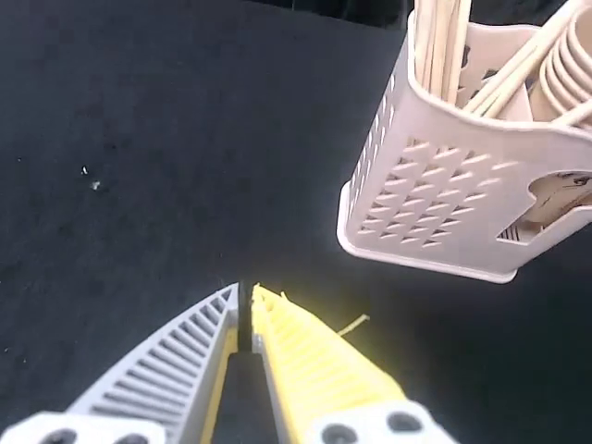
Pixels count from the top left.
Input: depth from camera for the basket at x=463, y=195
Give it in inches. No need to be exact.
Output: 10 inches
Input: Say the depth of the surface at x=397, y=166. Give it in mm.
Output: 242 millimeters
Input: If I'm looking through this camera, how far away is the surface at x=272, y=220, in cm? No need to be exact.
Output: 33 centimeters
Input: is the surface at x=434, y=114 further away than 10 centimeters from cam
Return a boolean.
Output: True
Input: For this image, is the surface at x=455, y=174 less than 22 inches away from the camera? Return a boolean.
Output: True
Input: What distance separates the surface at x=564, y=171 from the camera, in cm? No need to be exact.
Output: 23 centimeters
